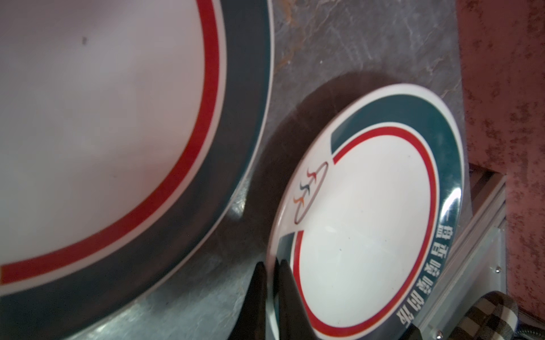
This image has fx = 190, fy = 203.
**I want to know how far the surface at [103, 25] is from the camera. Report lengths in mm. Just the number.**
64

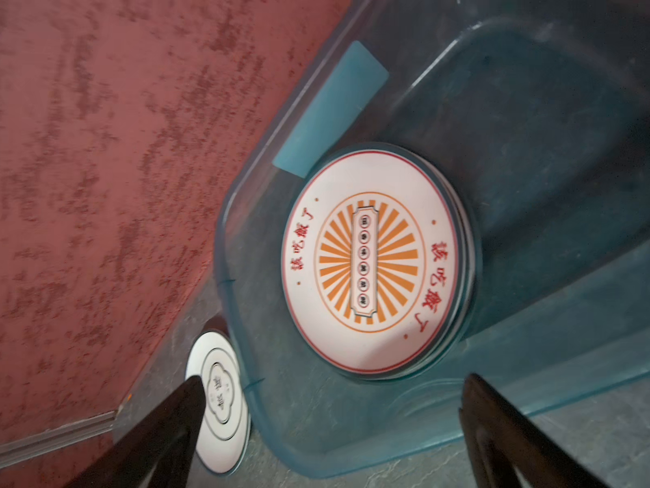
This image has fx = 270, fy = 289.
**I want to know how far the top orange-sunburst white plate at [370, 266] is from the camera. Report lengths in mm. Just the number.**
234

